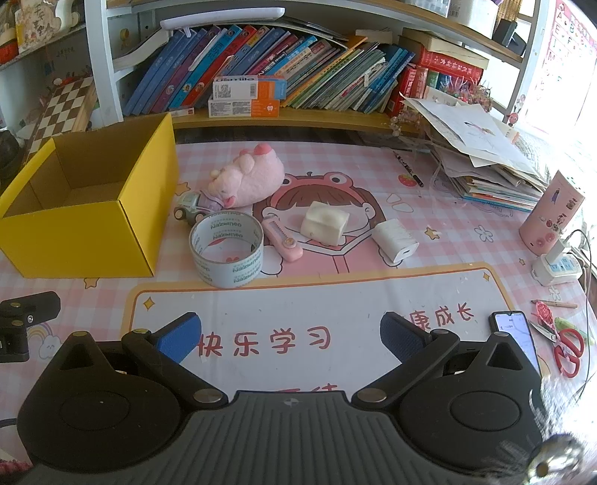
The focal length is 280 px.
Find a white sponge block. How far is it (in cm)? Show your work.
Position in the image: (324, 222)
Edges: (304, 217), (343, 230)
Size in the image = √((343 - 304)² + (230 - 217)²) = 41 px
True size ≈ 5.3 cm
Depth = focal length · true size / size in the image = 280 · 5.3 / 41 = 36.2 cm
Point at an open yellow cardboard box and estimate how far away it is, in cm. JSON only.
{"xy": [74, 238], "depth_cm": 23.9}
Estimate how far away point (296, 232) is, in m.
0.372
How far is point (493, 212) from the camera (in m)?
0.457
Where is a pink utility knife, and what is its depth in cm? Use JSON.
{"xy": [282, 238], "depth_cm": 34.2}
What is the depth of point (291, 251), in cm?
33.1
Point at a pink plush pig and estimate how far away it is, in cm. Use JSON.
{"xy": [247, 178], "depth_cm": 35.7}
